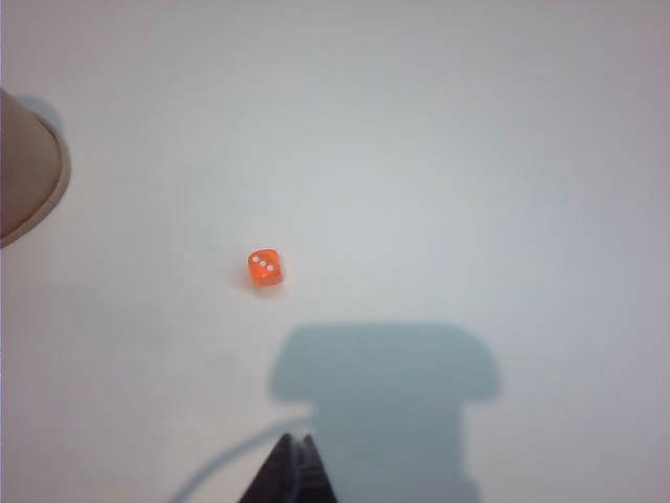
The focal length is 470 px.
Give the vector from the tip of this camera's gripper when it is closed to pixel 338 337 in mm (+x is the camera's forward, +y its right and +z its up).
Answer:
(95, 8, 2)

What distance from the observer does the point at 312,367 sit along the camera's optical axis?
186 mm

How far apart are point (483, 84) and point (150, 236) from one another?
17.2cm

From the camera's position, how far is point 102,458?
0.174 metres

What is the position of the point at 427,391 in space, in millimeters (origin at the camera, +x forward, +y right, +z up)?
(183, 33, -54)

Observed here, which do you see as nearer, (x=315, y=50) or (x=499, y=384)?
(x=499, y=384)

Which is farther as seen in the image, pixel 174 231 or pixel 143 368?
pixel 174 231

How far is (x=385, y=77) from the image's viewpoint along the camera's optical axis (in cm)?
23.7

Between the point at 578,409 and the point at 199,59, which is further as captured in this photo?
the point at 199,59

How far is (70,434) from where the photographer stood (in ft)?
0.581

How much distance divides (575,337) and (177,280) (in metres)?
0.163

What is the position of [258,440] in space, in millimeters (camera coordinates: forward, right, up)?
(177, -31, -70)

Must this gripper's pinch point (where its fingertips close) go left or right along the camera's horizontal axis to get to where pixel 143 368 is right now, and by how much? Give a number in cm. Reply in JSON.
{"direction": "left", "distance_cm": 6.8}

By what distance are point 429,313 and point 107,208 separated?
0.482 ft

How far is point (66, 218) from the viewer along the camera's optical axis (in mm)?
209

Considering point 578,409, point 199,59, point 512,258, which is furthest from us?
point 199,59

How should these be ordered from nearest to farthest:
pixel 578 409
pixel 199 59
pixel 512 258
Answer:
pixel 578 409
pixel 512 258
pixel 199 59

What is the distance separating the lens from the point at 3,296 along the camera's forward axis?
0.643 ft

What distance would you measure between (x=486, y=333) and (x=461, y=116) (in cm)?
10.4

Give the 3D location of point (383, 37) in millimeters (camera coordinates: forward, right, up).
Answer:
(245, 22, 109)

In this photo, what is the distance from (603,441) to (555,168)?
0.116m

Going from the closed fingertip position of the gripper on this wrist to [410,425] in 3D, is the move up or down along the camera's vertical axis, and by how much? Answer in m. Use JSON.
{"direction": "down", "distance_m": 0.029}

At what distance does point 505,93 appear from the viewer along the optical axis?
0.765 feet

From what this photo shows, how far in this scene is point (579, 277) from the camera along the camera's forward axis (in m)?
0.200

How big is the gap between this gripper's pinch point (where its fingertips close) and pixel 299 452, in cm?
8.9

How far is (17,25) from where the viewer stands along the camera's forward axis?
247 mm

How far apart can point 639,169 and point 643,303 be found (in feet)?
0.210
